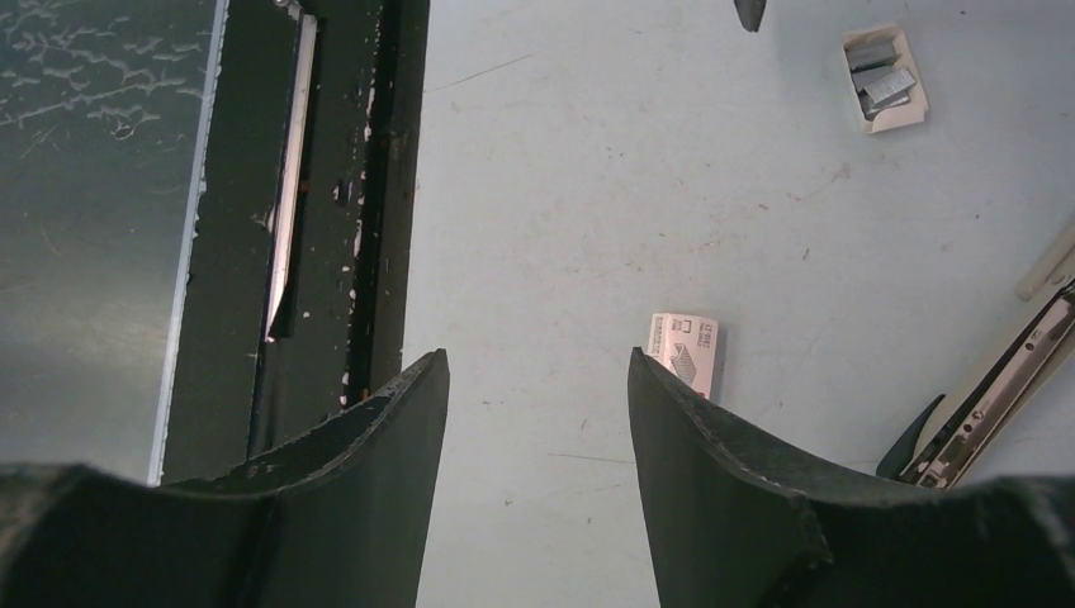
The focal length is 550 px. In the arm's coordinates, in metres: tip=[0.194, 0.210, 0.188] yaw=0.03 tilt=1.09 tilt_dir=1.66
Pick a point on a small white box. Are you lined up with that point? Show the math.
Small white box: pixel (685, 335)
Going straight down, the gripper lands at: (572, 389)
Error right in the picture ≈ 0.064 m
Error up in the picture ≈ 0.029 m
Picture right, in the arm's axes = (cos(yaw), sin(yaw)) = (cos(0.03), sin(0.03)) = (1.000, 0.030)
Picture up, in the arm's axes = (-sin(yaw), cos(yaw)) = (-0.030, 1.000)
Move = error right × picture right + error up × picture up = 0.064 × (1.000, 0.030) + 0.029 × (-0.030, 1.000) = (0.063, 0.031) m
New position = tip + move = (0.194, 0.210) + (0.063, 0.031) = (0.257, 0.241) m
Distance to move = √(0.063² + 0.031²) = 0.070 m
Lined up (within 0.02 m)? 0.070 ≥ 0.02, so no
